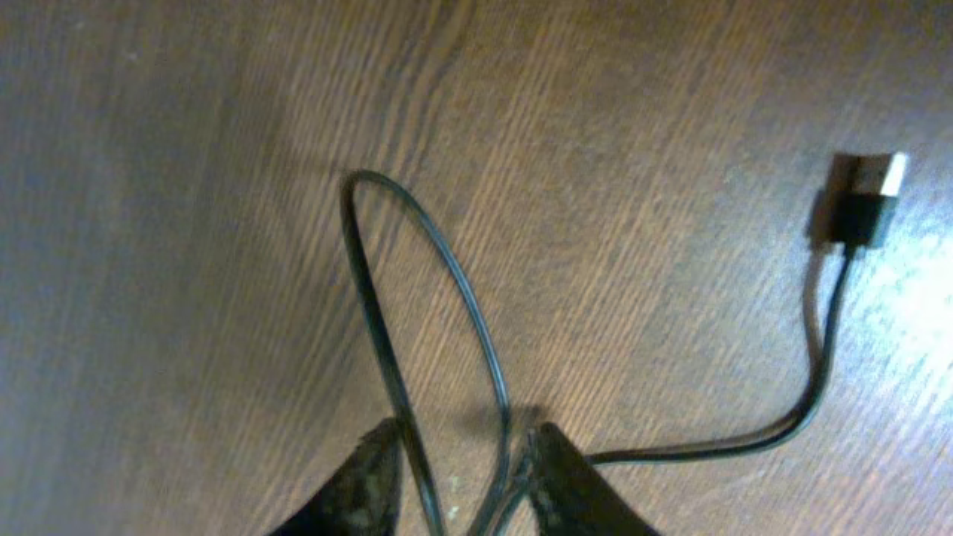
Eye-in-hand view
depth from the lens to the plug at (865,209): 5.9 inches
